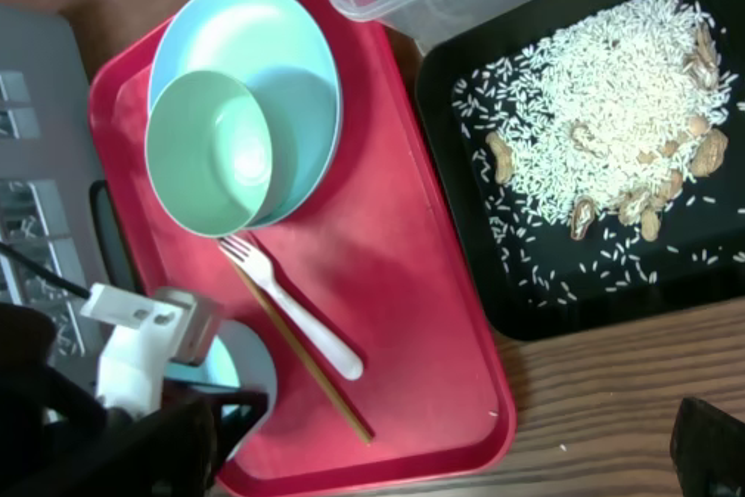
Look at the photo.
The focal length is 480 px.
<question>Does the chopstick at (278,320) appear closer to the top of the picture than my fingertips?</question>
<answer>Yes.</answer>
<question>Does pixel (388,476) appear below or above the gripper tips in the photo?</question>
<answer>Below.</answer>
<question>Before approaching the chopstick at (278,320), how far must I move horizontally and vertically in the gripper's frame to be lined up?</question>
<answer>13.8cm to the left, 15.1cm down.</answer>
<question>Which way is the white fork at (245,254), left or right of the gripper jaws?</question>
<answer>Left.</answer>
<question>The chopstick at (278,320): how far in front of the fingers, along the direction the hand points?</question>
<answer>About 26.1cm.</answer>
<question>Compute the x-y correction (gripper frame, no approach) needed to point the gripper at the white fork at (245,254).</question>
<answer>16.5cm to the left, 10.2cm down.</answer>
